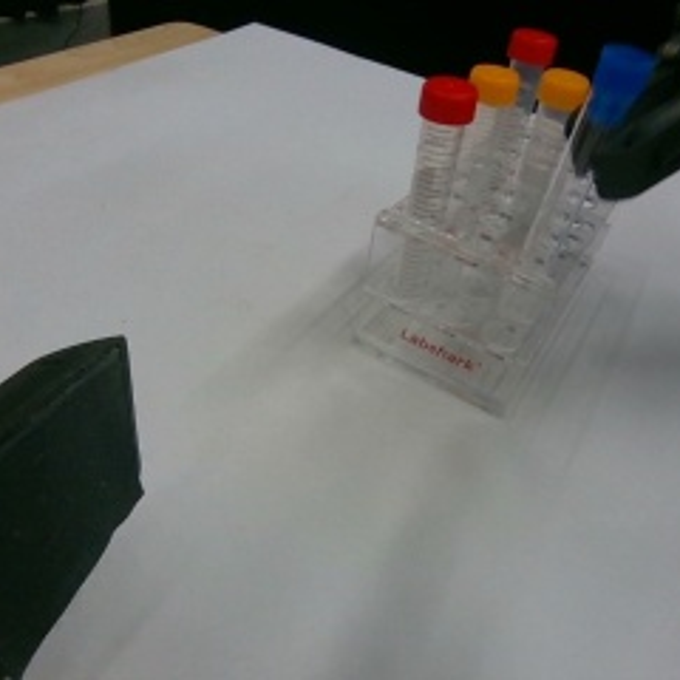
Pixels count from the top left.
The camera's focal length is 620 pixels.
length estimate for the blue cap seen at (627, 63): 2.6 cm
